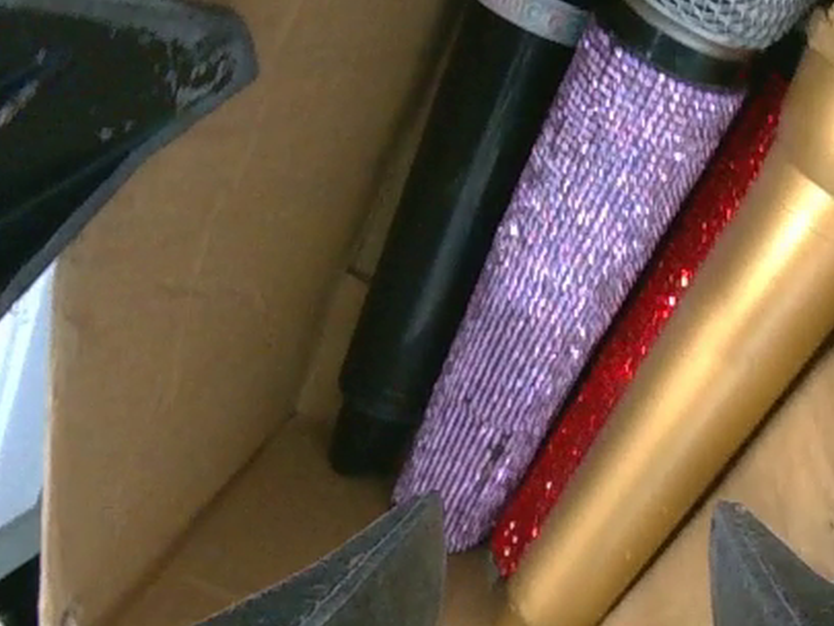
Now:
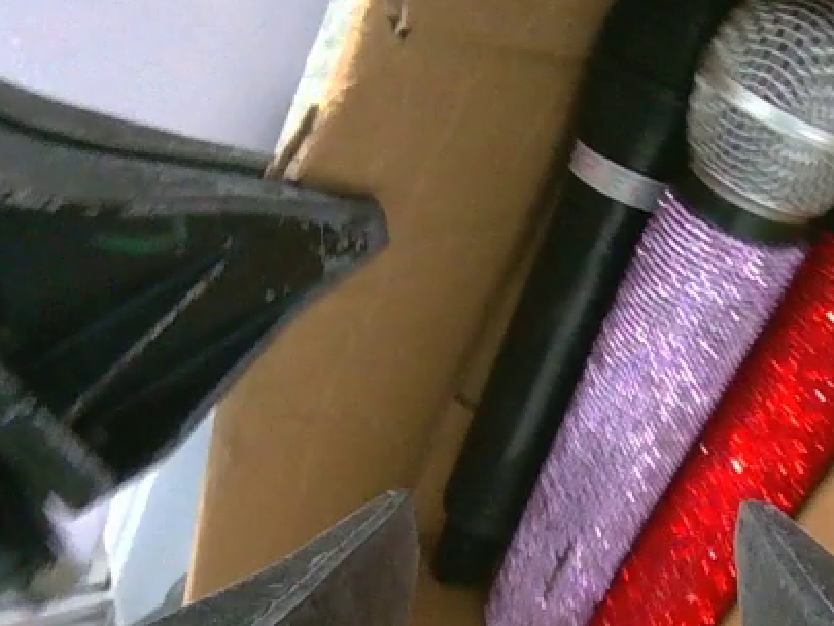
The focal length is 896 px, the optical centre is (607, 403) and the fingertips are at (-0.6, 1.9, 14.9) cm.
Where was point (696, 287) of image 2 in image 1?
[623, 139]
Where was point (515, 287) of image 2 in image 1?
[412, 138]
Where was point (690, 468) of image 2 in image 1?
[615, 344]
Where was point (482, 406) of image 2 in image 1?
[378, 280]
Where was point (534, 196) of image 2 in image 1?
[431, 26]
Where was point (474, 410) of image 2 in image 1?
[369, 284]
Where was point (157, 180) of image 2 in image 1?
out of view
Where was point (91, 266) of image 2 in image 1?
out of view
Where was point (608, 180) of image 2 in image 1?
[520, 6]
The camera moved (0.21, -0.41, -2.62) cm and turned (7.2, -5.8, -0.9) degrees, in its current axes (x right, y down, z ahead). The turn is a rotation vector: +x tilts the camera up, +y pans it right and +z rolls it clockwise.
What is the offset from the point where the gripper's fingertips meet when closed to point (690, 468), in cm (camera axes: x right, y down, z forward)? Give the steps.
Same point in image 1: (615, 344)
Lens distortion: small
With the camera's turn undone = (615, 344) rotated by (-7.2, 5.8, 0.9) degrees = (706, 458)
Parallax in x = 706 - 690 = 16 px
Pixels from centre = 706 - 607 = 99 px
Depth = (focal length * move right - pixels from centre * move ahead) / parallax = (896 * 0.21 - 99 * (-2.62)) / 16 = (188.16 - (-259.38)) / 16 = 447.54 / 16 = 28.0 cm
Right of the camera = (x - centre x) * depth / focal length = (690 - 607) * 28.0 / 896 = 2.6 cm
Down from the camera = (y - centre y) * depth / focal length = (468 - 403) * 28.0 / 896 = 2.0 cm
Offset = (right, down, depth) - fingertips = (2.6, 2.0, 28.0) - (-0.6, 1.9, 14.9) = (3.2, 0.1, 13.1) cm
Is that point where the fingertips would close? no
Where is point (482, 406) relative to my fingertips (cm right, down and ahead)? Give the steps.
Same point in image 1: (378, 280)
Lens distortion: small, but the point shifts too little to triangulate reliably
Depth by eye ≈ 29.7 cm
Right of the camera = (x - centre x) * depth / focal length = (482 - 607) * 29.7 / 896 = -4.1 cm
Down from the camera = (y - centre y) * depth / focal length = (406 - 403) * 29.7 / 896 = 0.1 cm
Offset = (right, down, depth) - fingertips = (-4.1, 0.1, 29.7) - (-0.6, 1.9, 14.9) = (-3.5, -1.8, 14.8) cm
Is that point where the fingertips would close? no
